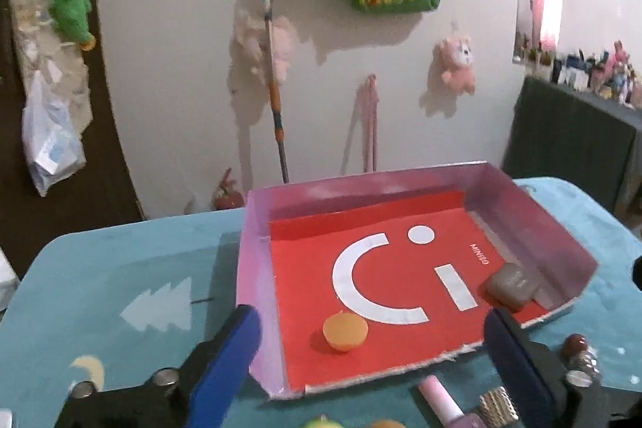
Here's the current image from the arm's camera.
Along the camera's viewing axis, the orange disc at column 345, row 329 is 26 centimeters out.
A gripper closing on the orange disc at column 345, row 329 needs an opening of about 4 centimeters.
